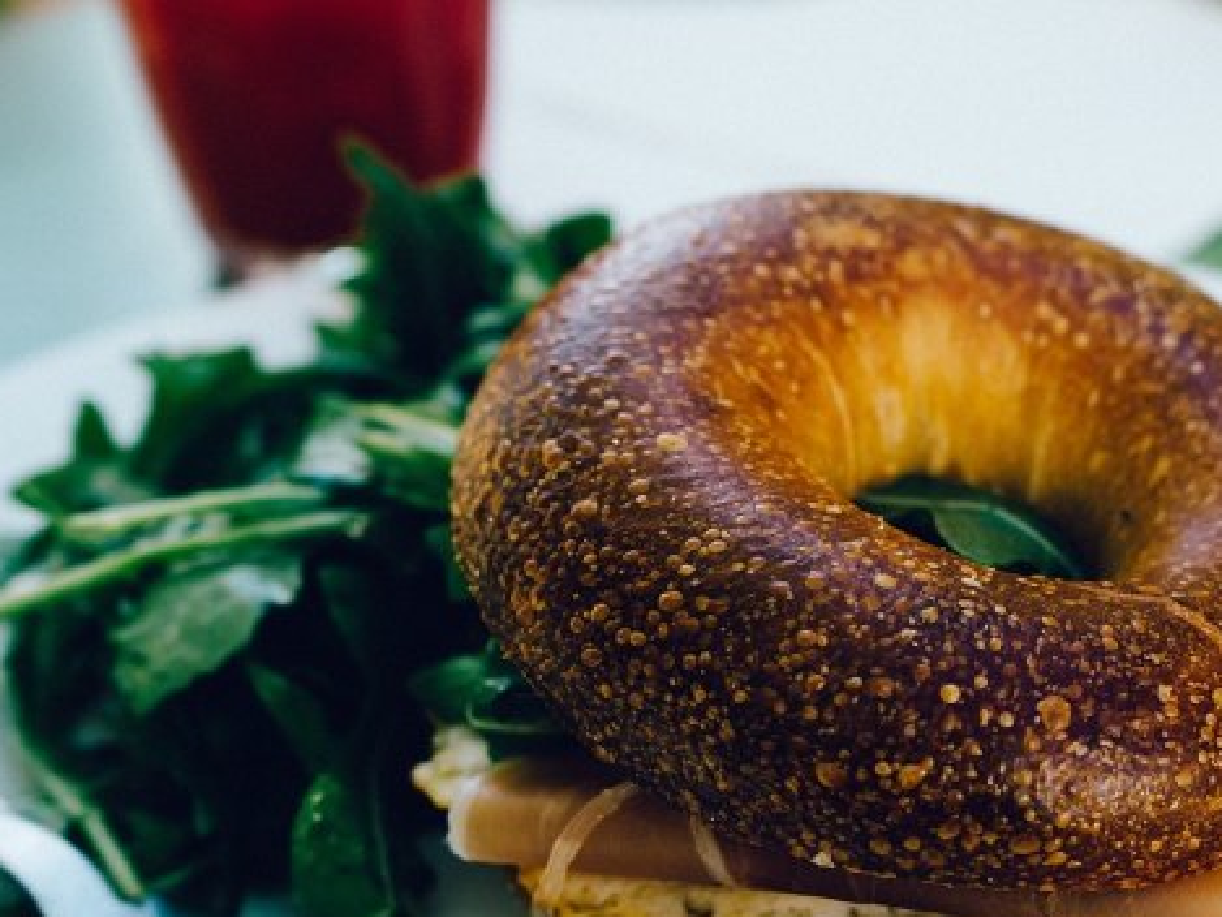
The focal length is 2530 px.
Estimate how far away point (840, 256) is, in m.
0.311
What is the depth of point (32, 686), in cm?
33.8
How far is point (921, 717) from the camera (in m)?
0.255
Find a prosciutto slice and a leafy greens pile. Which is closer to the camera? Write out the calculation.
Prosciutto slice: pixel (691, 853), depth ≈ 28.0 cm
Leafy greens pile: pixel (280, 590), depth ≈ 32.8 cm
Compare the depths: 28.0 < 32.8
Answer: prosciutto slice
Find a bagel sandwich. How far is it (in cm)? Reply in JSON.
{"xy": [957, 709], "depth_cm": 25.5}
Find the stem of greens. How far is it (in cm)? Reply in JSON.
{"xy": [115, 571], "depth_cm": 33.4}
